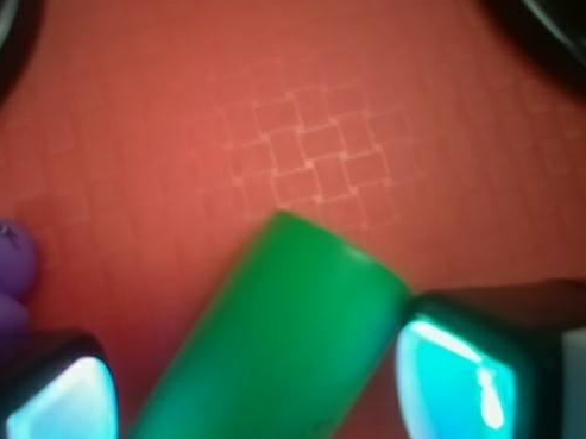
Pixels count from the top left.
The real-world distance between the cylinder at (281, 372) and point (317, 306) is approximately 0.5 inches.
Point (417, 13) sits 4.0 inches from the camera.
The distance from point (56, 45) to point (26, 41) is 0.3 inches.
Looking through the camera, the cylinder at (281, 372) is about 2.6 inches away.
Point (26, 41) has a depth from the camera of 3.3 inches.
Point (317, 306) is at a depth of 2.7 inches.
